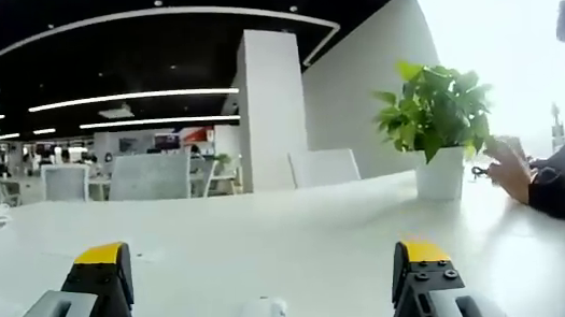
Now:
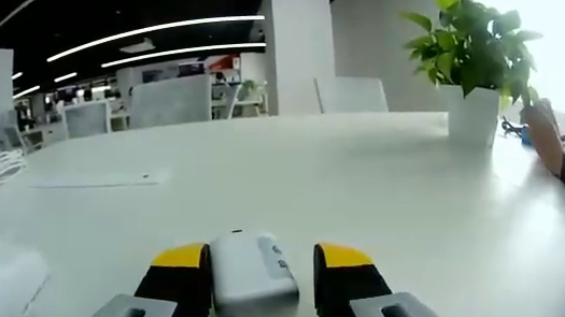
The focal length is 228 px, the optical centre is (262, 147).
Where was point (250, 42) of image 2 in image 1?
[224, 115]
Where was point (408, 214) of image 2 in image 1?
[380, 276]
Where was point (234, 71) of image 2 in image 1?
[208, 144]
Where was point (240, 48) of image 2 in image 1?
[215, 121]
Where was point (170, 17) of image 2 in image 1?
[149, 86]
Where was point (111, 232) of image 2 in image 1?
hidden
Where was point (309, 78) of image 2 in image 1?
[282, 151]
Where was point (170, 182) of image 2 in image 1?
[165, 261]
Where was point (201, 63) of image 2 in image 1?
[177, 135]
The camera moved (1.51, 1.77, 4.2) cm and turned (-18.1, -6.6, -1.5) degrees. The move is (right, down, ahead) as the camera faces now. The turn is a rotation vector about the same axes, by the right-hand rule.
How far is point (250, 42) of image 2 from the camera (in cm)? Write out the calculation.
Match in image 1: (224, 115)
Lens distortion: too large to triangulate
Depth by eye ≈ 427.1 cm
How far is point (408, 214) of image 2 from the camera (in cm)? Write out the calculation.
Match in image 1: (380, 276)
Lens distortion: too large to triangulate
Depth by eye ≈ 17.1 cm
